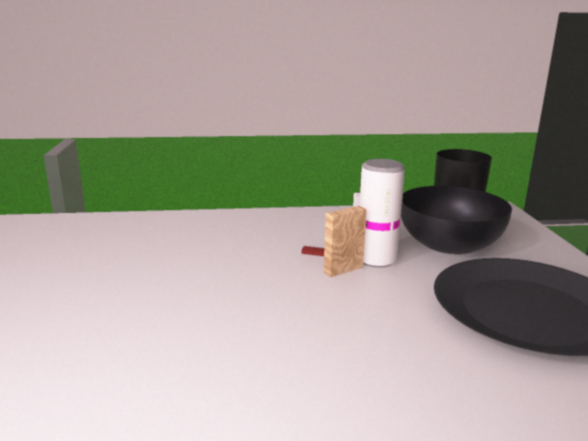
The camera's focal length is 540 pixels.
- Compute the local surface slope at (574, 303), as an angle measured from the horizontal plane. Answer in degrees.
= 0
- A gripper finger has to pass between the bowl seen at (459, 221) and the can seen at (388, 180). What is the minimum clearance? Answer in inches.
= 1.1
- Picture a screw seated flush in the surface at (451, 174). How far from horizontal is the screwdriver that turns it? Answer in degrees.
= 1
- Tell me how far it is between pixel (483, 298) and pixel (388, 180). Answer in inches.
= 7.0
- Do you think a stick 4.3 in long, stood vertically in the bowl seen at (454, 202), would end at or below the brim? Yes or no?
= No.
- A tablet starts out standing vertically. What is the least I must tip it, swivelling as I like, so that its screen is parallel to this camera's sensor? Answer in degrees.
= 22
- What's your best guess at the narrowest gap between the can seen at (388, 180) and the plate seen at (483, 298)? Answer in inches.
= 2.7
